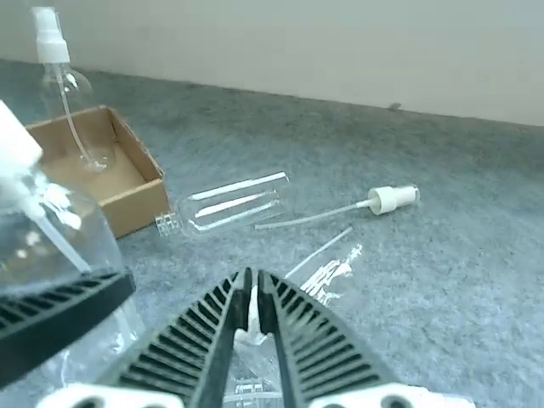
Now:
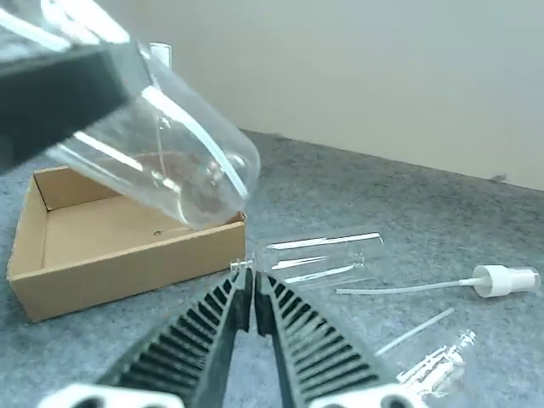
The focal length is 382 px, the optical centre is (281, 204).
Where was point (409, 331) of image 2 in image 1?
[316, 250]
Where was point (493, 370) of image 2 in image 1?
[381, 271]
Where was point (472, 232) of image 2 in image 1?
[370, 159]
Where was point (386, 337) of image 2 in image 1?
[298, 259]
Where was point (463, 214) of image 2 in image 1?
[363, 144]
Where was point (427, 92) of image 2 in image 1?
[325, 29]
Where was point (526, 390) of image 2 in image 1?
[404, 281]
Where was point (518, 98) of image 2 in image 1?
[404, 30]
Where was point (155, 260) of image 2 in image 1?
hidden
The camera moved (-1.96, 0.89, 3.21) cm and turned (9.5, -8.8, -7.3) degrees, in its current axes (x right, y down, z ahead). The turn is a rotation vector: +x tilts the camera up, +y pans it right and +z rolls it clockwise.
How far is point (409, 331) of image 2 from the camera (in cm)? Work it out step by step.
Same point in image 1: (316, 250)
Lens distortion: small
Without the rotation = (316, 250) rotated by (-9.5, 8.8, 7.3) degrees = (368, 327)
Shift in x = 368 - 409 = -41 px
Pixels from centre = 368 - 281 = 87 px
Depth = (focal length × move right - pixels from centre × move ahead) / shift = (382 × (-1.96) - 87 × 3.21) / (-41) = (-748.72 - 279.27) / (-41) = -1027.99 / (-41) = 25.1 cm
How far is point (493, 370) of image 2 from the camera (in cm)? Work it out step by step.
Same point in image 1: (381, 271)
Lens distortion: small
Without the rotation = (381, 271) rotated by (-9.5, 8.8, 7.3) degrees = (439, 362)
Shift in x = 439 - 493 = -54 px
Pixels from centre = 439 - 281 = 158 px
Depth = (focal length × move right - pixels from centre × move ahead) / shift = (382 × (-1.96) - 158 × 3.21) / (-54) = (-748.72 - 507.18) / (-54) = -1255.9 / (-54) = 23.3 cm
